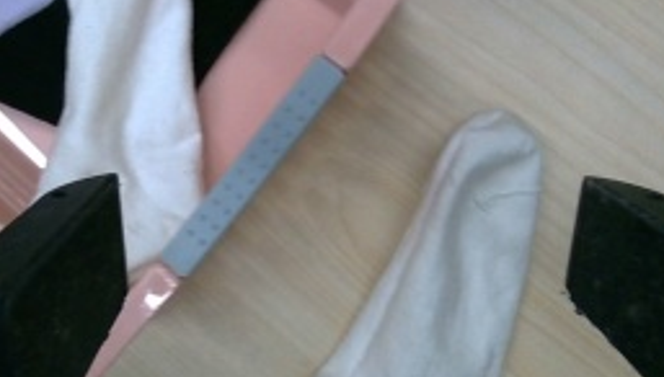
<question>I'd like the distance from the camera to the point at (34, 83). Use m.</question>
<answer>0.235 meters</answer>
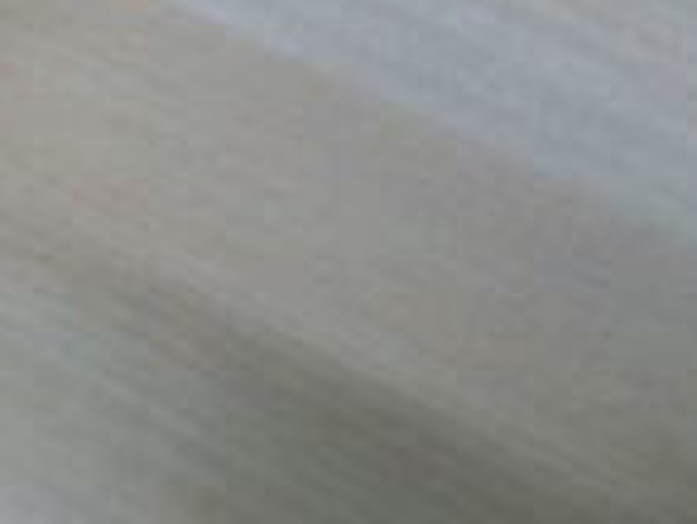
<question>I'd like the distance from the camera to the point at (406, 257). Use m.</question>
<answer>0.133 meters</answer>
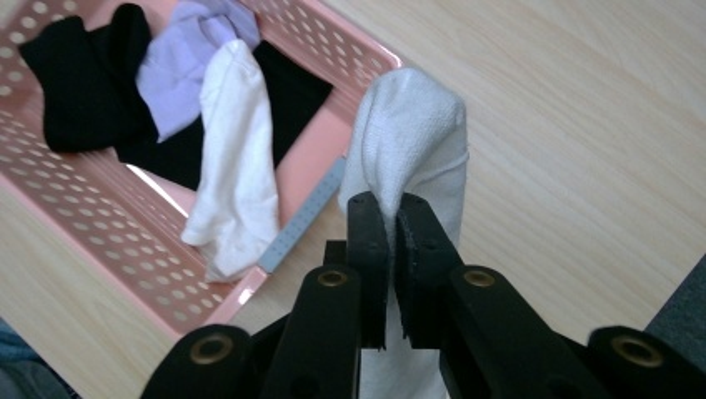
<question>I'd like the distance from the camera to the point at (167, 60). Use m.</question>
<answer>0.289 meters</answer>
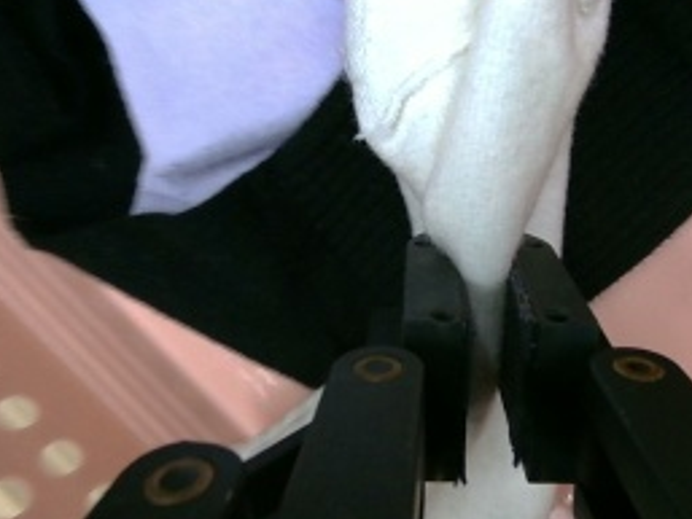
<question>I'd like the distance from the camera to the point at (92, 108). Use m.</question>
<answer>0.134 meters</answer>
